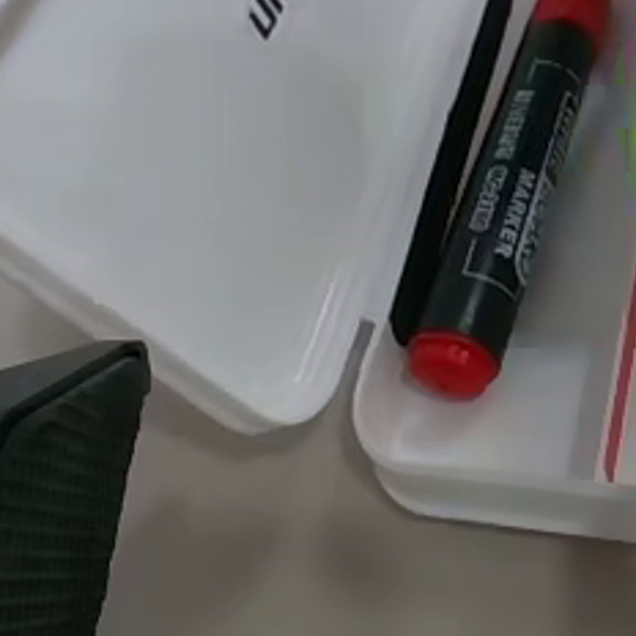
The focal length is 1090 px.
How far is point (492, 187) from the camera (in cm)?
24.0
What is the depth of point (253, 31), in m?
0.22
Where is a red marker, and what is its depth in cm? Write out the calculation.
Pixel: (511, 182)
Edges: (481, 156), (556, 185)
Size in pixels = √((556 − 481)² + (185 − 156)²) = 80 px
Actual size ≈ 1.8 cm
Distance from the camera = focal length × actual size / size in pixels = 1090 × 1.8 / 80 = 24.5 cm
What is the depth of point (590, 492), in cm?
19.7
